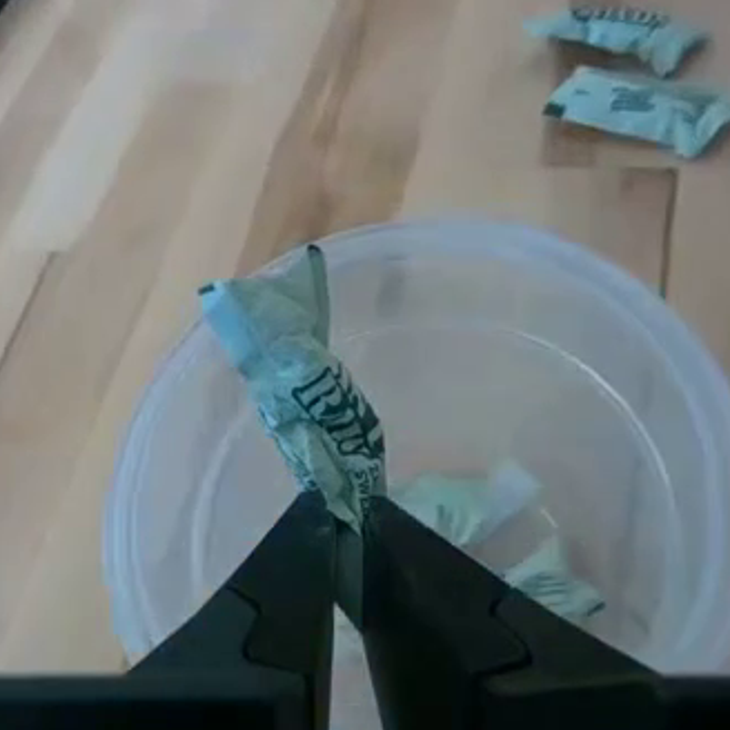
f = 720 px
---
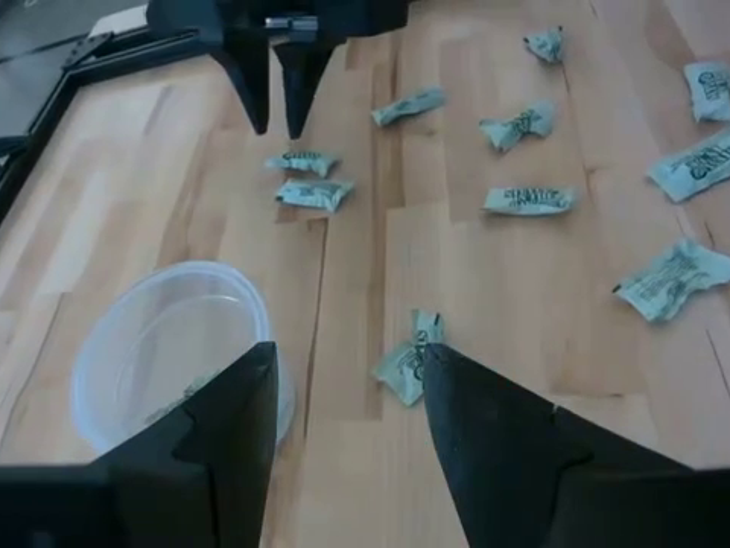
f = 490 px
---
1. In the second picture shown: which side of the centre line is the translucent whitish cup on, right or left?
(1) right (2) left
(2)
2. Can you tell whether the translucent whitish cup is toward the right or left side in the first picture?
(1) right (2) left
(1)
